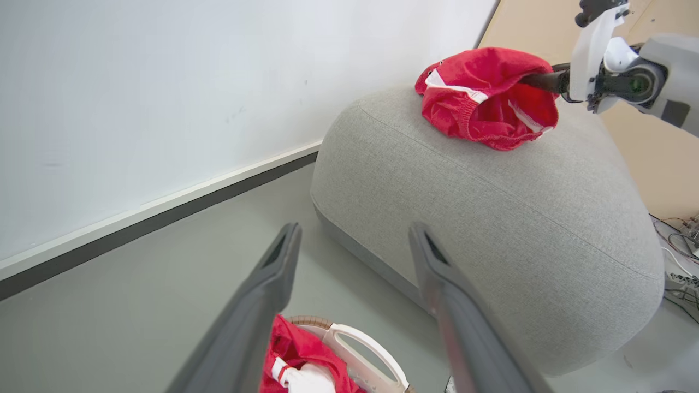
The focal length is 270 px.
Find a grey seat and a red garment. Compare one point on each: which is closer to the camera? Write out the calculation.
Grey seat: at (532, 210), depth ≈ 34.4 cm
Red garment: at (501, 108), depth ≈ 40.8 cm
Depths: 34.4 < 40.8
Closer: grey seat
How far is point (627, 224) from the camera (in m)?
0.341
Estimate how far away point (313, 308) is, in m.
0.507
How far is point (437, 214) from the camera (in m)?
0.391
